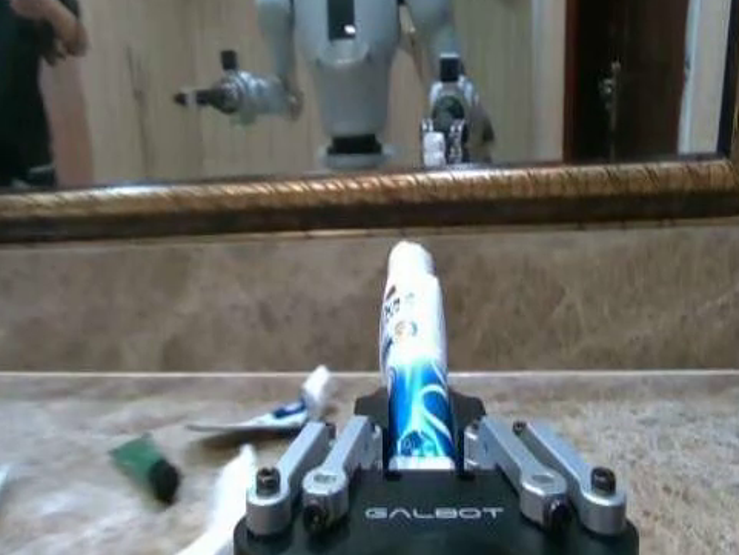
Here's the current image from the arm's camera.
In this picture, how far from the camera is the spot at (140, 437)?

Estimated at 0.524 m.

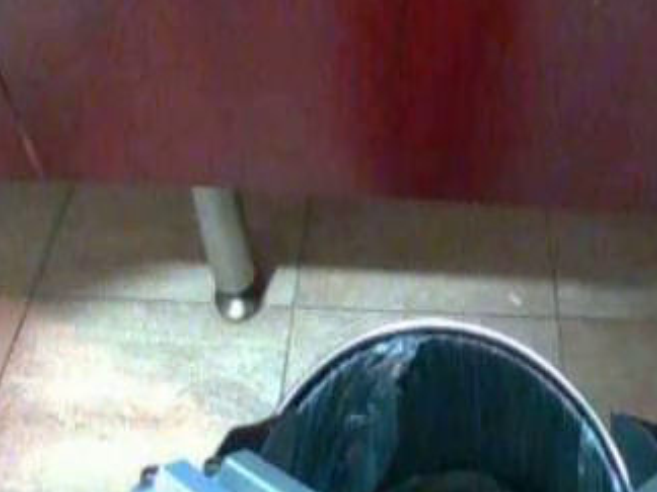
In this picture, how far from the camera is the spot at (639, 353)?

Estimated at 0.701 m.

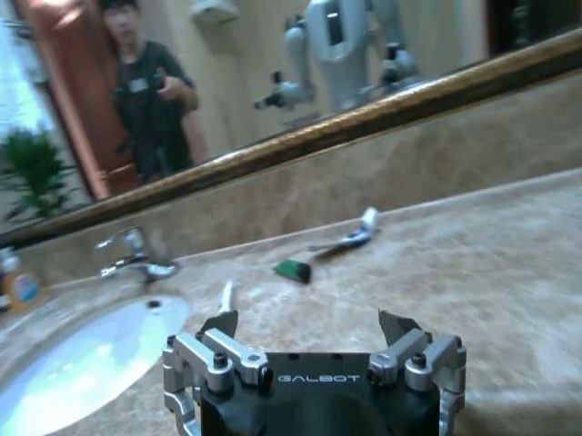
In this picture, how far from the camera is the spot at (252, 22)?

Estimated at 2.748 m.

